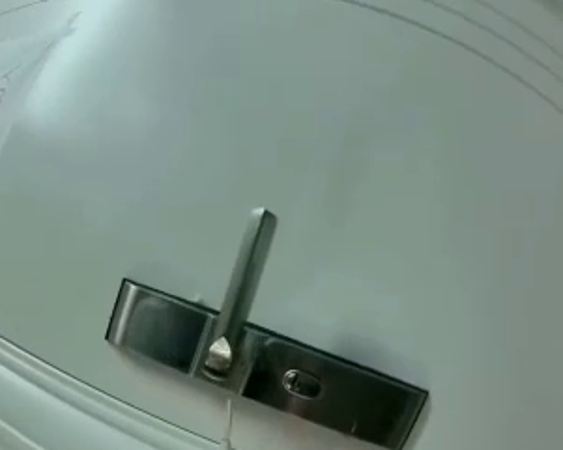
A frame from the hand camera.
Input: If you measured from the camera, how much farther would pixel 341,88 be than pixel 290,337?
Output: About 2.9 inches.
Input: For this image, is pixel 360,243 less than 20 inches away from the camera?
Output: yes
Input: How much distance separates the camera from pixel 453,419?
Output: It's 9.0 inches away.
